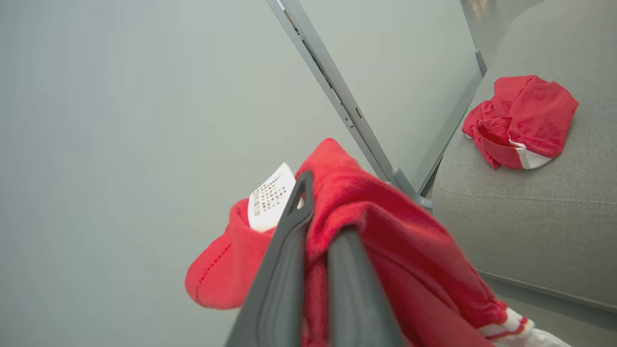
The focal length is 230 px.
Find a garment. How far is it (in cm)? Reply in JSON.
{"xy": [517, 124], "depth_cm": 40.7}
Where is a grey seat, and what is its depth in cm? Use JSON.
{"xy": [528, 218], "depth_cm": 38.8}
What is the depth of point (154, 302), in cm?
45.0
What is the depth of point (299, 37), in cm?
61.7
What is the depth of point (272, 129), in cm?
57.8
